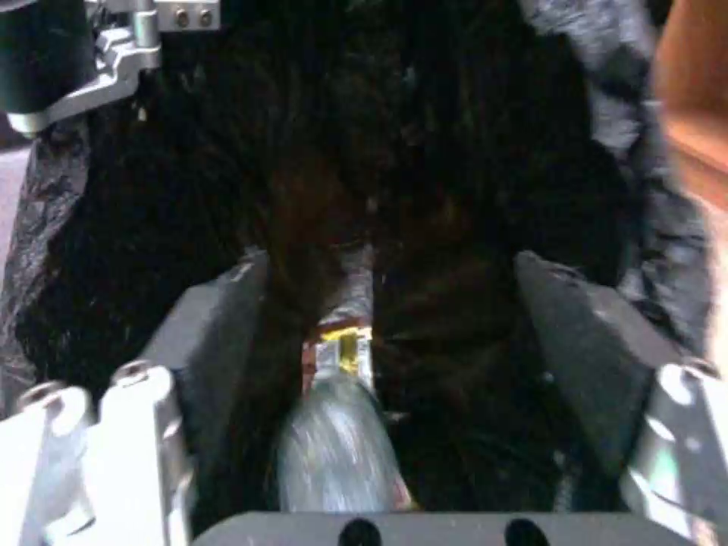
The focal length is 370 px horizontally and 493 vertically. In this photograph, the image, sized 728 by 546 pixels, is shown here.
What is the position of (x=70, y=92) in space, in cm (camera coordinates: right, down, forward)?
(-10.6, -4.9, 13.2)

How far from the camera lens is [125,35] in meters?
0.144

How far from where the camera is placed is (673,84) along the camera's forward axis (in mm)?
844

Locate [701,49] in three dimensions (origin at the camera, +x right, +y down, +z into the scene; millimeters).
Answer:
(747, -374, 813)

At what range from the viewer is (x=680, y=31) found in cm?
77.9

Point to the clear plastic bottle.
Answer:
[338,446]

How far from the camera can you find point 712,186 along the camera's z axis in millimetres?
765

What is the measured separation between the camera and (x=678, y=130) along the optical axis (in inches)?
32.67

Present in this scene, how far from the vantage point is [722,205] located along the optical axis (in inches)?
29.63

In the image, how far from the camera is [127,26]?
0.147 meters

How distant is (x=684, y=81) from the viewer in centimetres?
84.6
